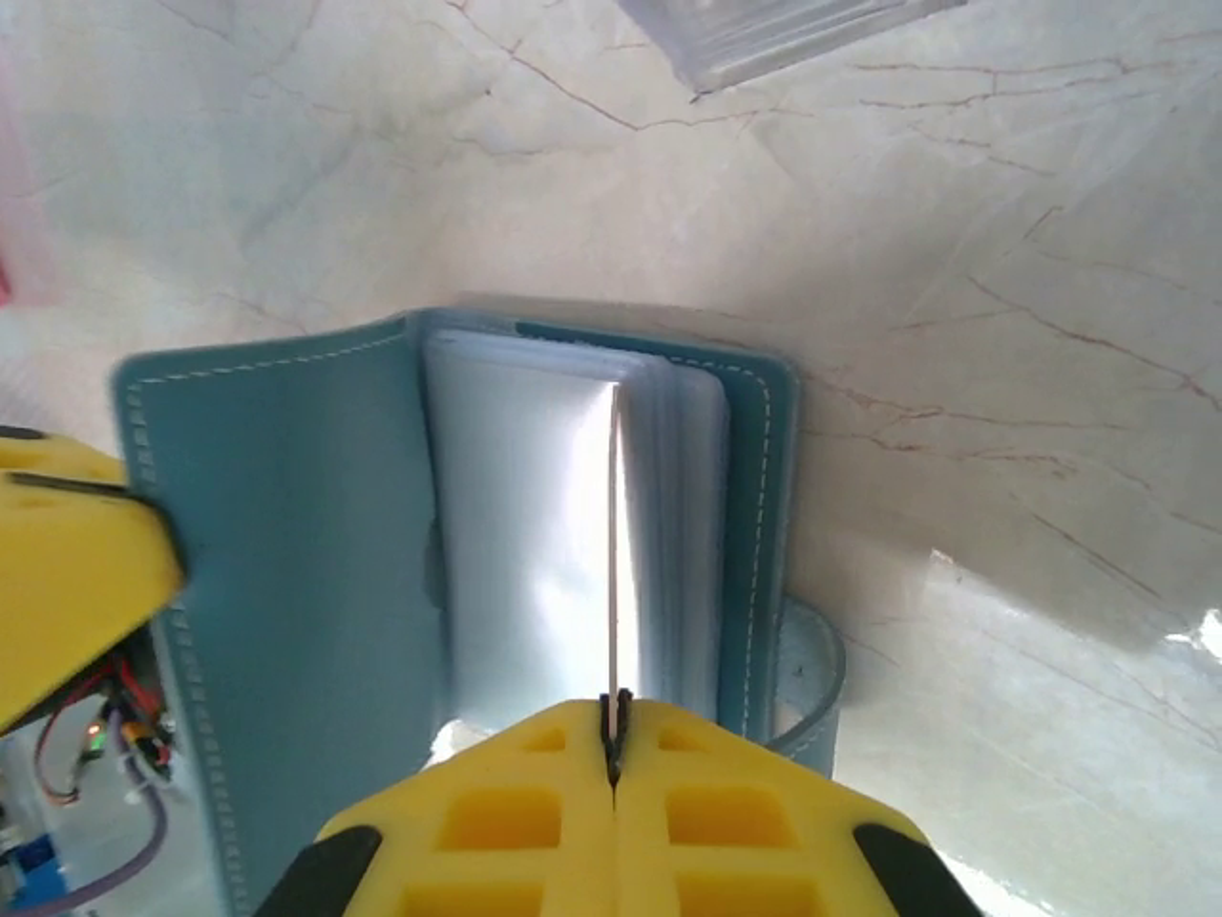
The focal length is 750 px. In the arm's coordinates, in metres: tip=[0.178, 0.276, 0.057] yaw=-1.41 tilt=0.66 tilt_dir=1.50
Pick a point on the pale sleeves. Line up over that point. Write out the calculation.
Pale sleeves: at (522, 545)
Spot straight below the gripper: (780, 594)
Offset right in the image ≈ -0.047 m
Offset up in the image ≈ 0.002 m
Image right, in the arm's axes = (cos(yaw), sin(yaw)) = (cos(-1.41), sin(-1.41)) = (0.160, -0.987)
Image up, in the arm's axes = (-sin(yaw), cos(yaw)) = (0.987, 0.160)
Move = offset right × image right + offset up × image up = -0.047 × (0.160, -0.987) + 0.002 × (0.987, 0.160) = (-0.006, 0.047) m
Target = tip + move = (0.178, 0.276) + (-0.006, 0.047) = (0.172, 0.323) m
Length of the move = √((-0.006)² + 0.047²) = 0.047 m
Already lined up (within 0.02 m)? 0.047 ≥ 0.02, so no
